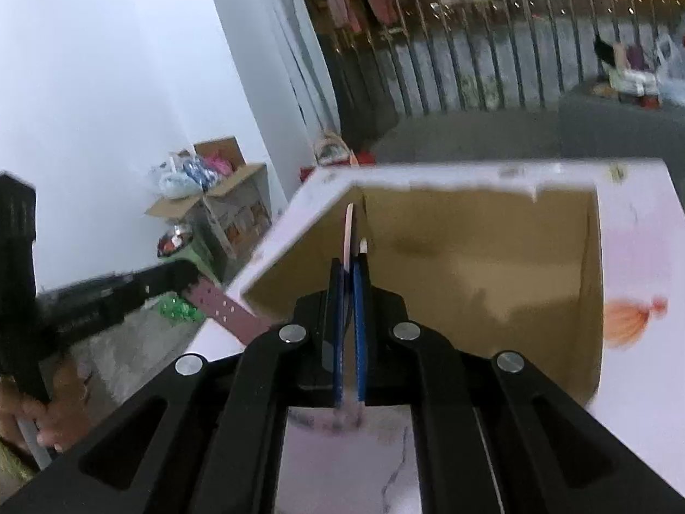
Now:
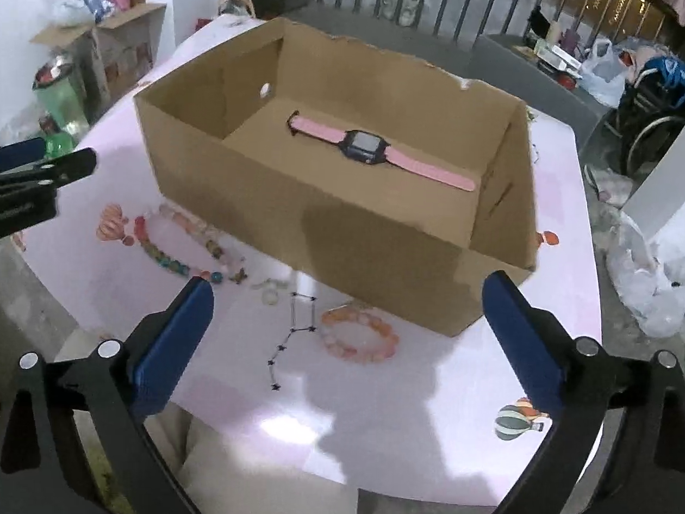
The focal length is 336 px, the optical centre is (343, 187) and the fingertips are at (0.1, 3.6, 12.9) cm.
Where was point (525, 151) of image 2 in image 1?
[597, 247]
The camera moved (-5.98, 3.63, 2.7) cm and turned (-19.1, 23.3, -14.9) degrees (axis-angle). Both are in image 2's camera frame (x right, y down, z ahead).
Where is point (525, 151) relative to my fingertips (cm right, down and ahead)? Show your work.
In image 1: (597, 247)
Lens distortion: too large to triangulate
Depth by eye ≈ 25.0 cm
Right of the camera ≈ 15.2 cm
Down from the camera ≈ -3.0 cm
From the fingertips = (right, down, depth) − fingertips = (15.2, -3.0, 25.0) − (0.1, 3.6, 12.9) = (15.1, -6.6, 12.1) cm
Is that point where the fingertips would close? no
